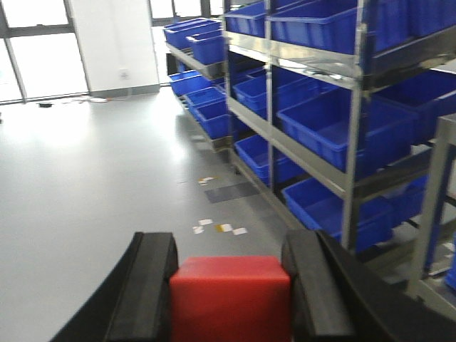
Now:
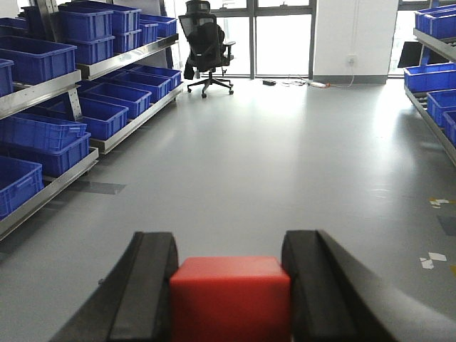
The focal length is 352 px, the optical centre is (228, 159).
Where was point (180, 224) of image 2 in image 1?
[101, 232]
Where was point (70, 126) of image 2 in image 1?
out of view
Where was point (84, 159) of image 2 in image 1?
out of view
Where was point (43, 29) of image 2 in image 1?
out of view
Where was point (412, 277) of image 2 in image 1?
hidden
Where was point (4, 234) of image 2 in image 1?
out of view
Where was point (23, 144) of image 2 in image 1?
out of view
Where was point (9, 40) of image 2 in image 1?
out of view
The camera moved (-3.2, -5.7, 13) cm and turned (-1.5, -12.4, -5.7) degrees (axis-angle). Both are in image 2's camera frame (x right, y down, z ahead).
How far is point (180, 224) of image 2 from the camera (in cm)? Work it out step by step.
In image 1: (101, 232)
Lens distortion: small
Without the rotation = (101, 232) rotated by (1.5, 12.4, 5.7) degrees = (177, 210)
Disparity in y = 210 - 224 = -14 px
Pixels from centre = 210 - 159 = 51 px
Depth = (focal length * move down - pixels from centre * move ahead) / disparity = (352 * (-5.7) - 51 * 13) / (-14) = (-2006.4 - 663) / (-14) = -2669.4 / (-14) = 190.7 cm
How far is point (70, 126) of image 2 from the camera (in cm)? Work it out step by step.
In image 1: out of view, so can't triangulate
Estimated depth: about 204.2 cm
